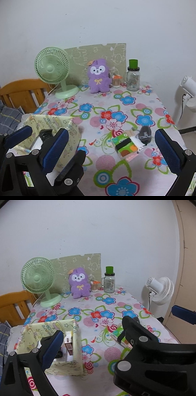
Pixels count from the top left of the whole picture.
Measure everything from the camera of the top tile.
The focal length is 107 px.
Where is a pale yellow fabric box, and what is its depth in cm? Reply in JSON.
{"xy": [51, 119], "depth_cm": 32.4}
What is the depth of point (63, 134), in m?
0.097
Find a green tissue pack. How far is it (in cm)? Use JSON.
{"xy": [124, 143], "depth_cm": 29.4}
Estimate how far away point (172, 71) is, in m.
0.717
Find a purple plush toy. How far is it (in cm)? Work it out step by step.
Position in the image: (97, 76)
Opposite edges: (88, 76), (109, 75)
Size in pixels = sqrt((109 - 88)^2 + (76 - 75)^2) = 21 px
True size ≈ 13.3 cm
Distance = focal length * true size / size in pixels = 107 * 13.3 / 21 = 67.8 cm
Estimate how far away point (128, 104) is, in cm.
53.1
